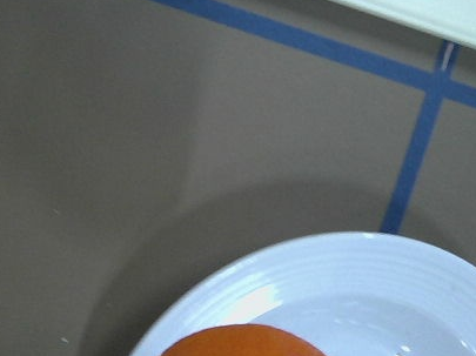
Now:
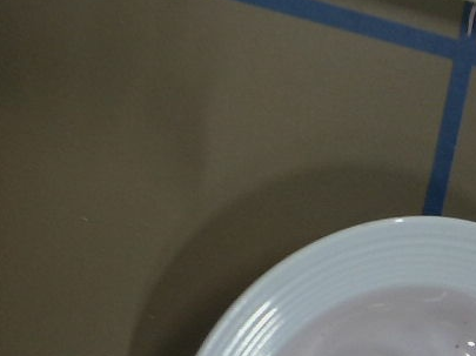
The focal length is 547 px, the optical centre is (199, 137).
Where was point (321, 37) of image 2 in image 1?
[301, 63]
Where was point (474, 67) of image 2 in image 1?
[445, 99]
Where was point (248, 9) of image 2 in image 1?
[235, 34]
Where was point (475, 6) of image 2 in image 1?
[452, 44]
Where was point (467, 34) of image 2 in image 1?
[441, 69]
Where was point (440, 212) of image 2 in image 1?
[396, 230]
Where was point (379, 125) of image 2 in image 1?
[348, 147]
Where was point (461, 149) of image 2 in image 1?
[423, 175]
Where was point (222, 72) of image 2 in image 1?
[207, 90]
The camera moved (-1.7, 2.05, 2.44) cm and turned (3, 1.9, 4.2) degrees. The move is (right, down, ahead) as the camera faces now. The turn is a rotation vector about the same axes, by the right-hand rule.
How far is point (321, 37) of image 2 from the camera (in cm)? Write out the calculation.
Same point in image 1: (301, 63)
Lens distortion: small
Corrected for the turn = (301, 63) rotated by (-3, -1.9, -4.2) degrees = (277, 86)
Parallax in y = 86 − 37 = 49 px
Pixels from centre = 86 − 137 = -51 px
Depth = (focal length × move down − pixels from centre × move ahead) / parallax = (547 × 2.05 − (-51) × 2.44) / 49 = (1121.35 − (-124.44)) / 49 = 1245.79 / 49 = 25.4 cm
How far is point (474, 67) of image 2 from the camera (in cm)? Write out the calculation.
Same point in image 1: (445, 99)
Lens distortion: small
Corrected for the turn = (445, 99) rotated by (-3, -1.9, -4.2) degrees = (420, 111)
Parallax in x = 420 − 474 = -54 px
Pixels from centre = 420 − 199 = 221 px
Depth = (focal length × move right − pixels from centre × move ahead) / parallax = (547 × (-1.7) − 221 × 2.44) / (-54) = (-929.9 − 539.24) / (-54) = -1469.14 / (-54) = 27.2 cm
